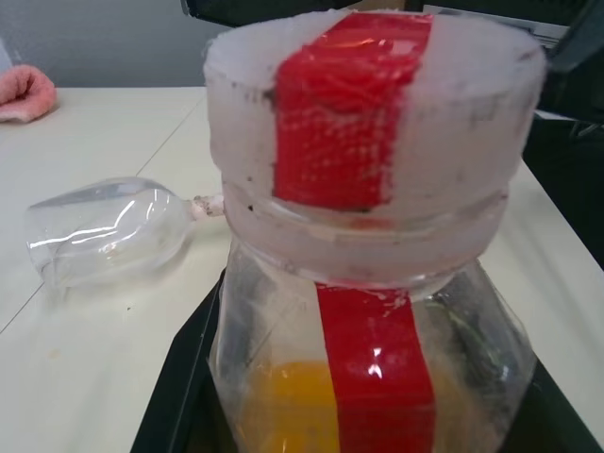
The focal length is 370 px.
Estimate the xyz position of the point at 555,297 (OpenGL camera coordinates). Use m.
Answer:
(0.165, -0.045, -0.239)

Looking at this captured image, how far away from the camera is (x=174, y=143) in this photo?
0.427m

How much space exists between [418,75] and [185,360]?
0.236 ft

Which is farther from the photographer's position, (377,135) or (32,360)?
(32,360)

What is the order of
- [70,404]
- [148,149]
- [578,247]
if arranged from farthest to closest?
[148,149]
[578,247]
[70,404]

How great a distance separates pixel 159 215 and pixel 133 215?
0.052ft

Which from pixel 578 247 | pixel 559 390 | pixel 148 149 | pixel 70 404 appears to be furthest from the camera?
pixel 148 149

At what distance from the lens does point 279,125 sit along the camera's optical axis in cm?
7.6

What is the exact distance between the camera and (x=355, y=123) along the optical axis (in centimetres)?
6.5

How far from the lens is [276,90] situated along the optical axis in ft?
0.237

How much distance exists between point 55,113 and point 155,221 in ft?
1.379

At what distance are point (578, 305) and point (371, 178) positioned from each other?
23.4 cm

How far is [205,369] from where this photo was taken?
0.062 metres

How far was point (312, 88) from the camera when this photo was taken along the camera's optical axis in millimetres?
65

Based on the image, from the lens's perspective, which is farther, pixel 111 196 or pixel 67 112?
pixel 67 112

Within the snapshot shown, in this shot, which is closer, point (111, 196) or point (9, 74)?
point (111, 196)

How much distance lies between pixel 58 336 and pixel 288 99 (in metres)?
0.229

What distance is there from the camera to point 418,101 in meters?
0.065

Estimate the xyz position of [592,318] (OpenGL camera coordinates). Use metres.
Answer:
(0.179, -0.055, -0.225)

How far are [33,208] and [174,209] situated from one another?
0.086 meters

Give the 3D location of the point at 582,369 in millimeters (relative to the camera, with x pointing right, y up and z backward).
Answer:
(156, -78, -204)

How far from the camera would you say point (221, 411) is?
61 millimetres

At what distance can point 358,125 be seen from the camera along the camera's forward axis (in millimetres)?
65
